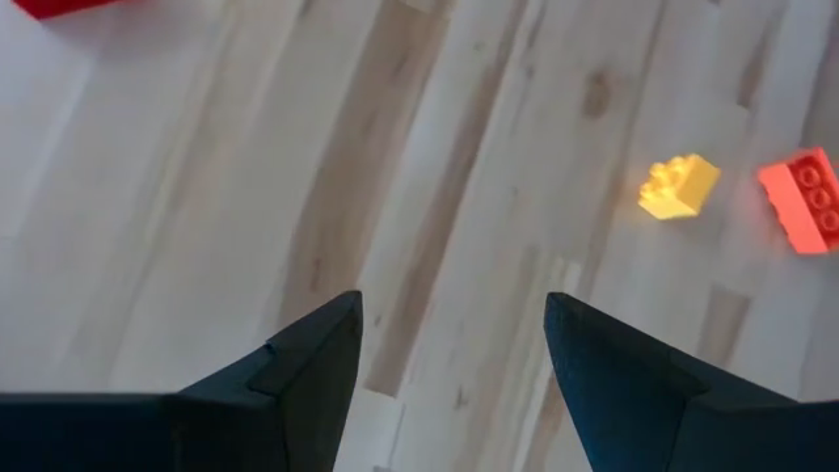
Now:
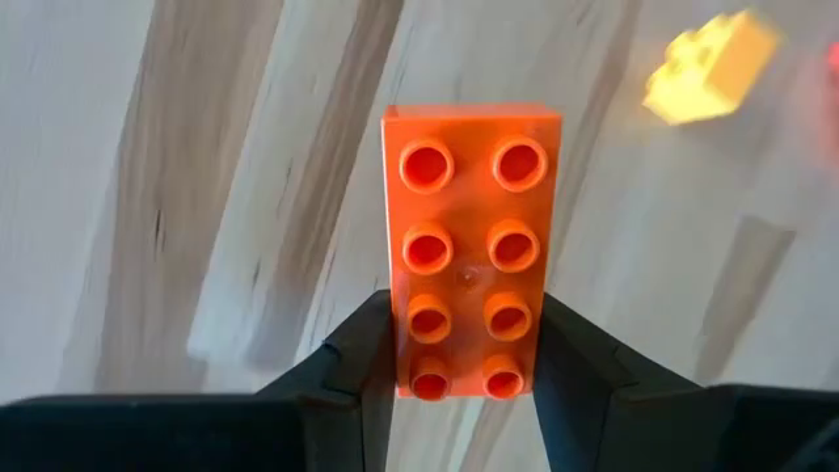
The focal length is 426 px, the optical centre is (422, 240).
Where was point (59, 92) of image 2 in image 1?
[262, 192]
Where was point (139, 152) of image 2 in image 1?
[307, 232]
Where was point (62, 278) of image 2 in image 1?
[245, 317]
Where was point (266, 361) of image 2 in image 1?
[380, 384]
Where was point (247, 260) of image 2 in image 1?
[372, 308]
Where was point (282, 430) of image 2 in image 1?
on the gripper
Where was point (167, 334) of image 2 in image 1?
hidden
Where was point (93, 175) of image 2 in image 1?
[276, 246]
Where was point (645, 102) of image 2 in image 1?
[640, 203]
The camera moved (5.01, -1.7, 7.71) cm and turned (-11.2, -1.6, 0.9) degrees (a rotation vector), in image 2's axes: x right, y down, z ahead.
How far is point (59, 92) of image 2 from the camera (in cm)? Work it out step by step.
Match in image 1: (262, 192)
Lens distortion: small
Without the rotation = (262, 192) rotated by (11.2, 1.6, -0.9) degrees = (268, 108)
Shift in x = 268 − 59 = 209 px
Pixels from centre = 268 − 422 = -154 px
Depth = (focal length × move right − pixels from centre × move ahead) ÷ shift = (426 × 5.01 − (-154) × 7.71) ÷ 209 = (2134.26 − (-1187.34)) ÷ 209 = 3321.6 ÷ 209 = 15.9 cm
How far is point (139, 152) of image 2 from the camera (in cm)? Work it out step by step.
Match in image 1: (307, 232)
Lens distortion: small
Without the rotation = (307, 232) rotated by (11.2, 1.6, -0.9) degrees = (316, 149)
Shift in x = 316 − 139 = 177 px
Pixels from centre = 316 − 422 = -106 px
Depth = (focal length × move right − pixels from centre × move ahead) ÷ shift = (426 × 5.01 − (-106) × 7.71) ÷ 177 = (2134.26 − (-817.26)) ÷ 177 = 2951.52 ÷ 177 = 16.7 cm
